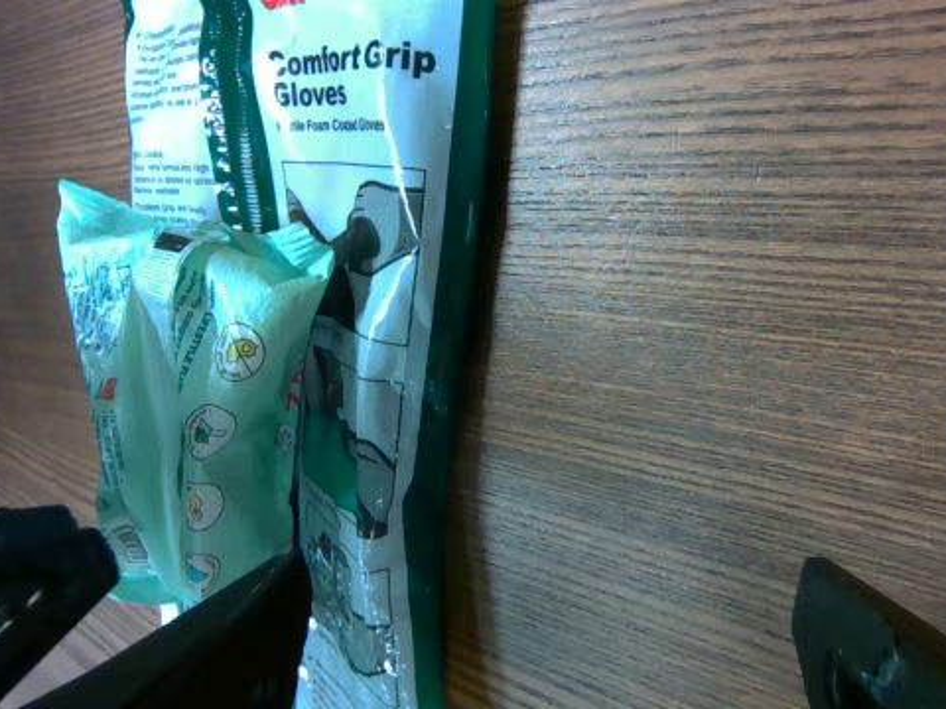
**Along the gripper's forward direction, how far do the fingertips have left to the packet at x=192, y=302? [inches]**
Looks like 2.3 inches.

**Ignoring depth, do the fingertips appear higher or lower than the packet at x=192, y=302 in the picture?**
In the picture, the fingertips appear lower than the packet at x=192, y=302.

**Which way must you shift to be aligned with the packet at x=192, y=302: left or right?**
Left, no doubt.

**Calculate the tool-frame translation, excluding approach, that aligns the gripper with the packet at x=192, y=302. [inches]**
Shift 3.1 inches left and 0.9 inches up.

